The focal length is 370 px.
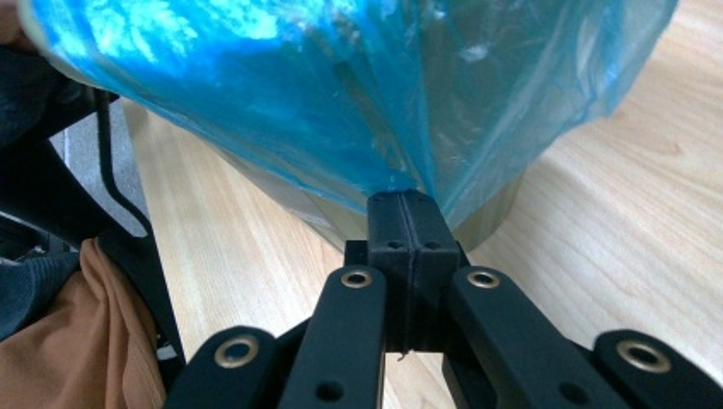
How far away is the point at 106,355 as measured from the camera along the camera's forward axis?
0.946 feet

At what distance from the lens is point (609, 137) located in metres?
0.255

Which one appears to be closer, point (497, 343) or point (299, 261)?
point (497, 343)

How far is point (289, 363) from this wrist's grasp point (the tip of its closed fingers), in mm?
58

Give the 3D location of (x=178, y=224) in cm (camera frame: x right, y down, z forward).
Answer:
(-16.0, 1.8, 32.4)

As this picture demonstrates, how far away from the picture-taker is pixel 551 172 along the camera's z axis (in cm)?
25.3

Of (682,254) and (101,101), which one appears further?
(101,101)

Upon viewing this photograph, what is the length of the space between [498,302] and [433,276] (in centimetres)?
1.7

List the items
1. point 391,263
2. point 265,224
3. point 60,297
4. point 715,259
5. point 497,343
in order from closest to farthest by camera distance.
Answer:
point 497,343 → point 391,263 → point 715,259 → point 265,224 → point 60,297

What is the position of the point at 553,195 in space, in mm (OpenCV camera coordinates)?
(128, -6, 245)

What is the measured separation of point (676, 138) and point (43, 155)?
0.571 meters

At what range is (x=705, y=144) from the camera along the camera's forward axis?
0.770ft

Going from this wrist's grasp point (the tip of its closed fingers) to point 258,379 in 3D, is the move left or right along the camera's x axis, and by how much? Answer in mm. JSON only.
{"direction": "left", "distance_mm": 23}

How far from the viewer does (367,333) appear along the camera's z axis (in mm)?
58

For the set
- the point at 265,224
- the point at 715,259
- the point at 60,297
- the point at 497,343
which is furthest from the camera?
the point at 60,297

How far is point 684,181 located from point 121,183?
5.034 ft

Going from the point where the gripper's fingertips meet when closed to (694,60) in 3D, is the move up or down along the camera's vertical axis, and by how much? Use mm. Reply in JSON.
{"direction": "up", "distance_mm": 111}

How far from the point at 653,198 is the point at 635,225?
0.023 m

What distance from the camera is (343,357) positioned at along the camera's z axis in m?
0.053

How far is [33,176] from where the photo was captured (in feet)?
1.312

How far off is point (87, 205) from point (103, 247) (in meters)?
0.146

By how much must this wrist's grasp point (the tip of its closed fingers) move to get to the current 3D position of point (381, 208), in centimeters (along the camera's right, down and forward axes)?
(-0.3, -0.5, -1.0)

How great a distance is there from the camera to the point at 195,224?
1.046ft

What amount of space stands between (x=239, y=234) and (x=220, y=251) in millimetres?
20

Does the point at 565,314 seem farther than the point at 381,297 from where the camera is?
Yes

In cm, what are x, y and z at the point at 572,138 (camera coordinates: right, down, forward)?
(15.0, -4.6, 26.2)

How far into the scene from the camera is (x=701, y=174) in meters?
0.226
